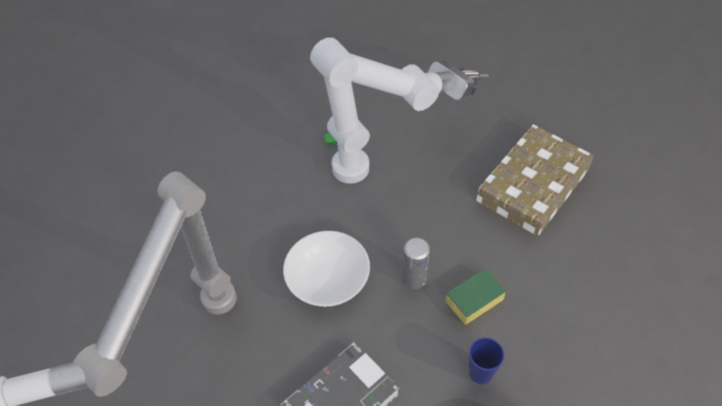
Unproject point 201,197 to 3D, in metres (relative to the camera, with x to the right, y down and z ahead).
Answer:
(-0.279, -0.009, 1.205)

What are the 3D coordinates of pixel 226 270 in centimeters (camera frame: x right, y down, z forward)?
(-30.4, 15.3, 155.8)

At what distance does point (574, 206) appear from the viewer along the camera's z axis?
1.63 meters

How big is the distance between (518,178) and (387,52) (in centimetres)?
58.6

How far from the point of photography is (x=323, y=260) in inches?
61.37

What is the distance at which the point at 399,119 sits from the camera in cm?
180.9

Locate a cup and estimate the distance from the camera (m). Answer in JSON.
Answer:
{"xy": [485, 358], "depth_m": 1.392}

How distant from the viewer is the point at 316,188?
1686 mm

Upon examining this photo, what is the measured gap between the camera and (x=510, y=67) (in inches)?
75.21

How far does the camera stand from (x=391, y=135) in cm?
177.7

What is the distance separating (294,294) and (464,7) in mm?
1087

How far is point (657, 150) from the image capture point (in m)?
1.72

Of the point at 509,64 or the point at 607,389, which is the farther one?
the point at 509,64

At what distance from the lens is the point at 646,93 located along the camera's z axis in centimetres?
183.8

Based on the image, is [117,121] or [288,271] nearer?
[288,271]

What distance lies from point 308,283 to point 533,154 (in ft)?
2.04

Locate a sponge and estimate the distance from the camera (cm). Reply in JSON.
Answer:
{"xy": [475, 296], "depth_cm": 145.8}

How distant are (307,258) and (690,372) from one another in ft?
2.73

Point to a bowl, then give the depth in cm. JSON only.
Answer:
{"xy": [326, 268], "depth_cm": 154.8}

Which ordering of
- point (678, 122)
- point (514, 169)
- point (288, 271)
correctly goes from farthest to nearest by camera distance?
point (678, 122)
point (514, 169)
point (288, 271)

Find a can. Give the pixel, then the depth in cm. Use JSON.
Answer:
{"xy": [416, 263], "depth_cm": 142.1}
